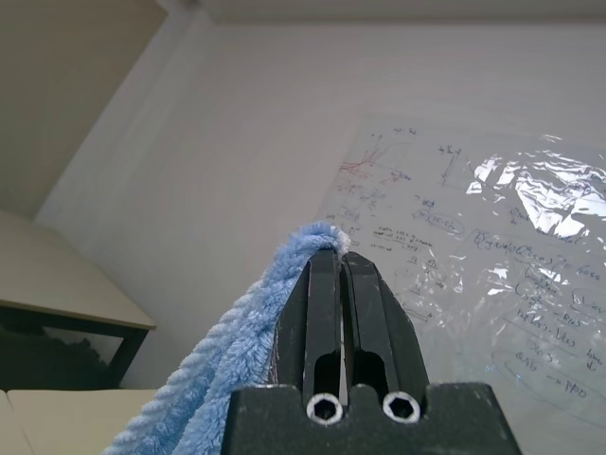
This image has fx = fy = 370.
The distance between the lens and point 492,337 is 1.007 meters.
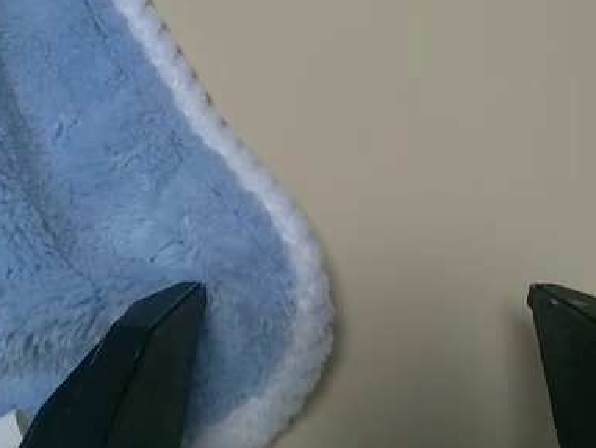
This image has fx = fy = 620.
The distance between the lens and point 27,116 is 0.124 meters.
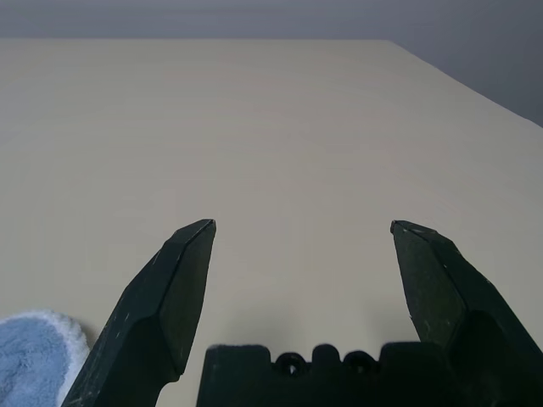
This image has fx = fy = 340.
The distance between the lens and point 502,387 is 0.067 meters.
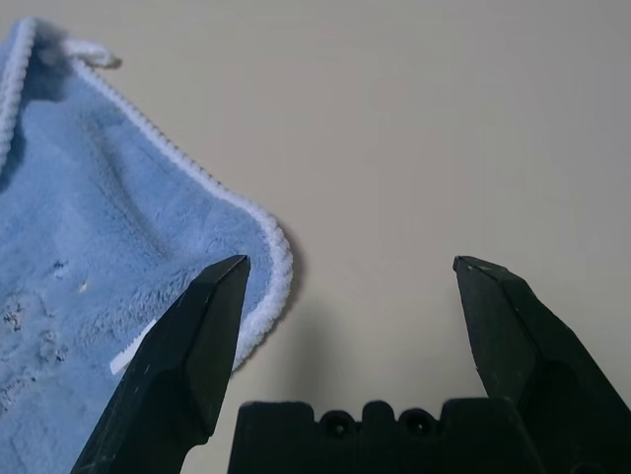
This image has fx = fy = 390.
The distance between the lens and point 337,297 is 0.162 meters.
